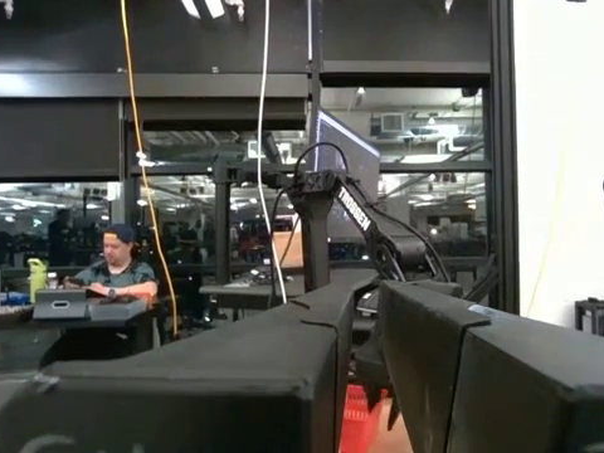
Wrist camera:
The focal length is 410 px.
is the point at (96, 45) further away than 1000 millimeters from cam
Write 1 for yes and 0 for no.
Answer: 1
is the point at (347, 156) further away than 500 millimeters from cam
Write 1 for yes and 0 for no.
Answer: 1
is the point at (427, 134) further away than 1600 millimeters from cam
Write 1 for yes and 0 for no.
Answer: 1
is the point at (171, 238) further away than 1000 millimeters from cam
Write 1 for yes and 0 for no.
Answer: 1
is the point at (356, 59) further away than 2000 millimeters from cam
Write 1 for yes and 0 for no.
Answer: 1
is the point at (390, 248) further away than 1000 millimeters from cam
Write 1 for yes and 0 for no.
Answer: 0
